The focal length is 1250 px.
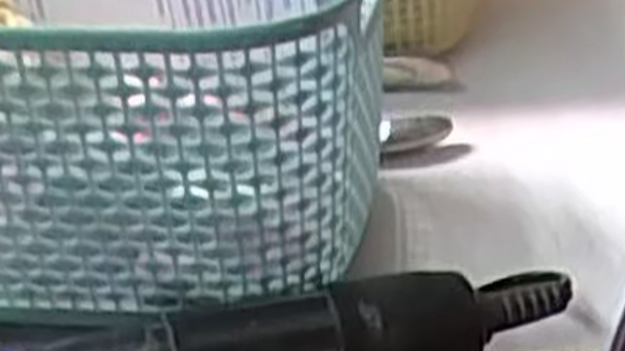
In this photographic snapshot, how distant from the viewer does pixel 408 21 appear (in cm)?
42.6

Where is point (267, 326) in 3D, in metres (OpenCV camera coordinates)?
(-0.010, 0.035, 0.284)

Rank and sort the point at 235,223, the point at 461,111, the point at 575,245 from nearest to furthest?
the point at 235,223
the point at 575,245
the point at 461,111

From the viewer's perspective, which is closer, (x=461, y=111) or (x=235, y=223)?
(x=235, y=223)

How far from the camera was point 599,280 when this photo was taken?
1.120ft

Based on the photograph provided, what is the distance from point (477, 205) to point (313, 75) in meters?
0.108

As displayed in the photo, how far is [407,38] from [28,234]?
0.175 meters

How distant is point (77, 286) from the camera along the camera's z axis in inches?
12.15

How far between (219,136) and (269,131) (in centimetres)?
1.1

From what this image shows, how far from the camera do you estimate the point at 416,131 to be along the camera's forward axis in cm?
39.9

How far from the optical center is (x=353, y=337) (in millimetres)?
285

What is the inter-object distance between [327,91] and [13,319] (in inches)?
4.02

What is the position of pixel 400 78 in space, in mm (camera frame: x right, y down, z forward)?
(30, -33, 429)

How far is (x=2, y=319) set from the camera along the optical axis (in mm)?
320

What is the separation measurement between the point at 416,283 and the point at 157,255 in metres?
0.063

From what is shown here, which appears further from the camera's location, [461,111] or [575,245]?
[461,111]

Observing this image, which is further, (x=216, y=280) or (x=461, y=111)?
(x=461, y=111)

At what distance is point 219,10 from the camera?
1.250 ft

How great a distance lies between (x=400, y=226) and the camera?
371 mm

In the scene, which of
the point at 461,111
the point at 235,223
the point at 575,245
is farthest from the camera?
the point at 461,111

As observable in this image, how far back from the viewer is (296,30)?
270mm

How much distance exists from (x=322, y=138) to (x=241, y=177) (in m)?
0.021

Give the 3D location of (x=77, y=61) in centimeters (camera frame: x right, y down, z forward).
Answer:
(-5.1, -2.5, 27.4)
